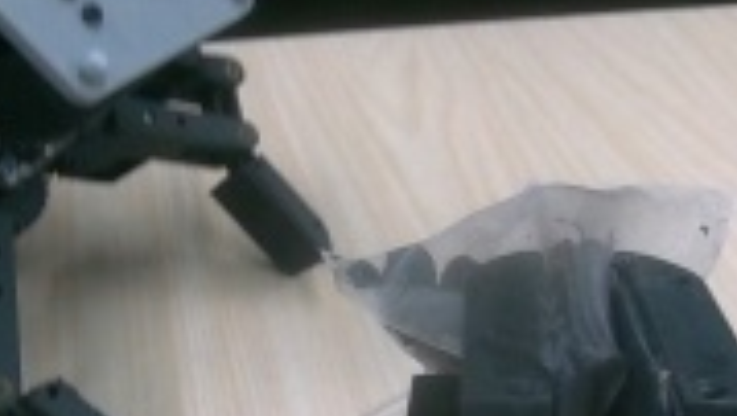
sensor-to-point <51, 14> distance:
0.192 m
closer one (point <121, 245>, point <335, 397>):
Point <335, 397>
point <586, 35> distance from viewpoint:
0.431 m
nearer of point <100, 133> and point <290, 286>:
Point <100, 133>
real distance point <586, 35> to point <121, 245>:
0.239 m
